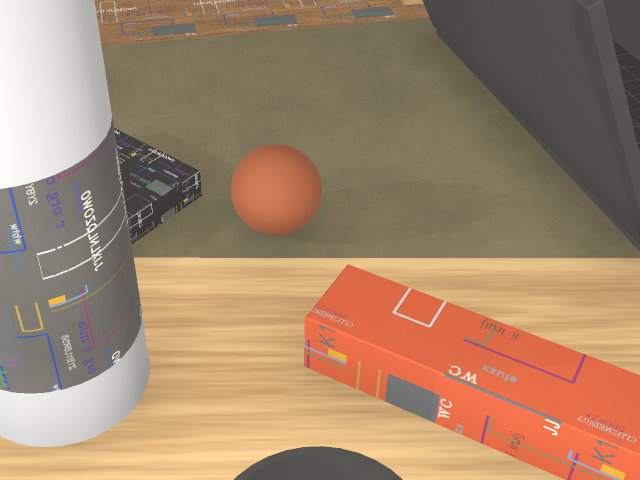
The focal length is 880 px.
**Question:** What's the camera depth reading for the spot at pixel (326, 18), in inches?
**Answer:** approximately 97.8 inches

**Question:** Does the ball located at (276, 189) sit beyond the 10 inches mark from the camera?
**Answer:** yes

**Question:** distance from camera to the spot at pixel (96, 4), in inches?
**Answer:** approximately 99.1 inches

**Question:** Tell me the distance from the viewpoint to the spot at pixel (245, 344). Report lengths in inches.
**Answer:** approximately 18.8 inches

